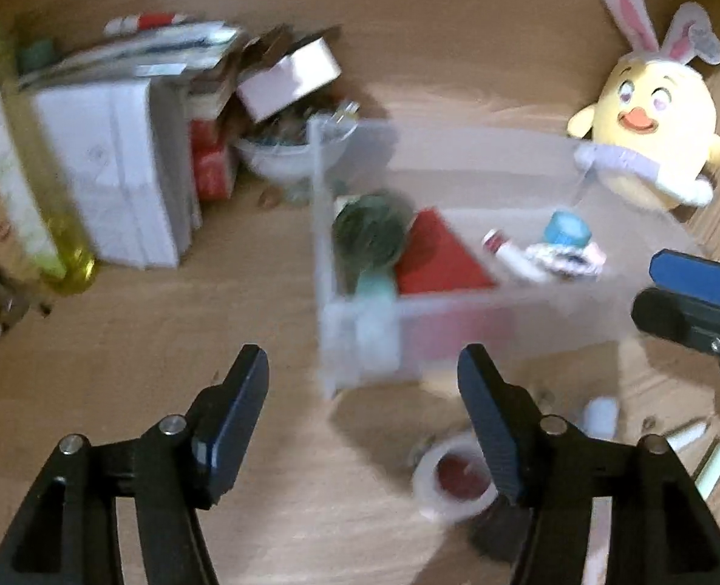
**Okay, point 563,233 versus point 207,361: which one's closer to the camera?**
Point 207,361

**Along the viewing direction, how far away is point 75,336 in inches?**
7.6 in

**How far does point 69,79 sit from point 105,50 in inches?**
1.7 in

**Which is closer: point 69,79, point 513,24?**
Point 69,79

